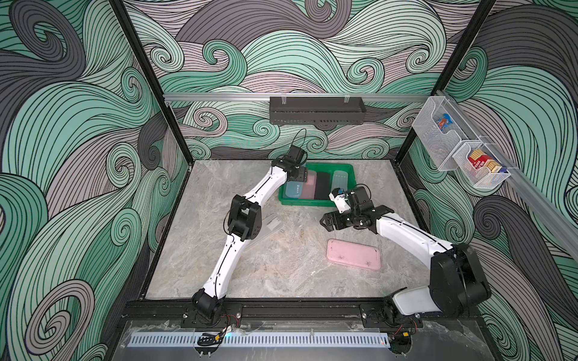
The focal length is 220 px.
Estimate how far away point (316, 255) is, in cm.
89.0
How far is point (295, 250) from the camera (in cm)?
90.7
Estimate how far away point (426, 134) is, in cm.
90.9
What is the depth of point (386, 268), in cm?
85.3
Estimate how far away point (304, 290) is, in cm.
80.4
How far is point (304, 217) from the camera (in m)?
1.007
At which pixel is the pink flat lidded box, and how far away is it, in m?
(366, 257), 0.855 m
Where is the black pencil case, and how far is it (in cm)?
(322, 185), 110.6 cm
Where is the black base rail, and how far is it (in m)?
(237, 315), 0.745 m
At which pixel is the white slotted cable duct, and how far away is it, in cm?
(369, 339), 71.1 cm
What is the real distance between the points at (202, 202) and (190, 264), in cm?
30.1
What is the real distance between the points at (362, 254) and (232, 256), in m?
0.511
